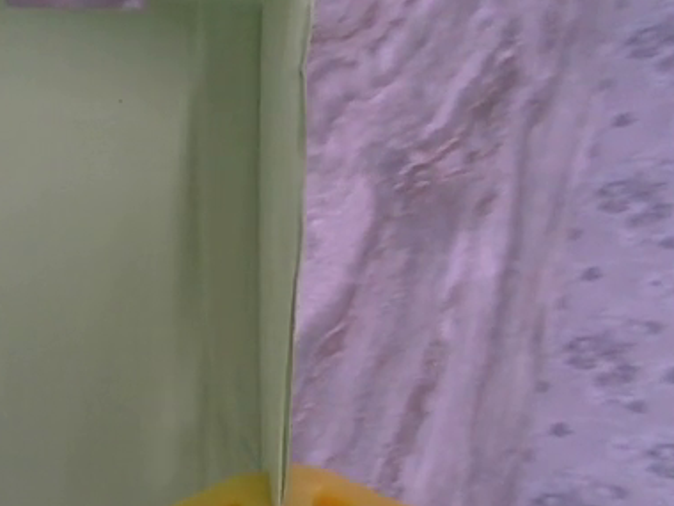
In this image, is the surface at column 378, row 238 over 6 in away from the camera? Answer: yes
need distance the surface at column 662, row 114 to the surface at column 577, row 38
(in inches) Answer: 4 in
The surface at column 476, row 100 and the surface at column 339, row 384: which is further from the camera? Answer: the surface at column 476, row 100
Depth estimate for the surface at column 577, row 38, please. (in inches) Answer: 18 in
Camera distance of the surface at column 295, row 505? (in inches) Answer: 3 in
